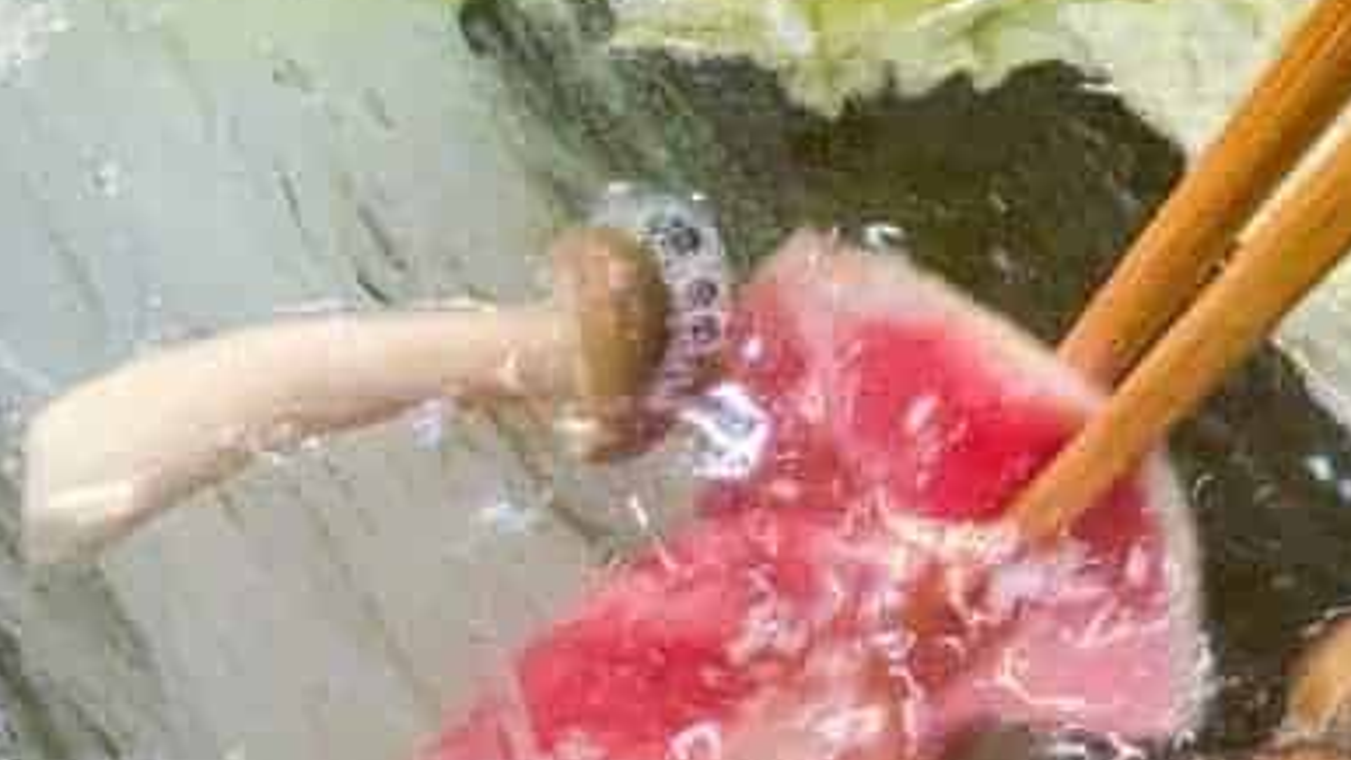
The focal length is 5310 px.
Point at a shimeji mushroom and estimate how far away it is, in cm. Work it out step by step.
Pixel: (379, 376)
Opposite edges: (22, 474), (719, 288)
Span in pixels = √((719 − 22)² + (474 − 288)²) = 721 px
True span ≈ 6.4 cm
Distance = focal length × true span ÷ span in pixels = 5310 × 6.4 ÷ 721 = 47.1 cm
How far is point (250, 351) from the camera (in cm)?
47.2
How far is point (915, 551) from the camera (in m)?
0.454
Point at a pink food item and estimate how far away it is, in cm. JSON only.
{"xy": [813, 635], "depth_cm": 44.9}
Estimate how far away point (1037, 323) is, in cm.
47.2
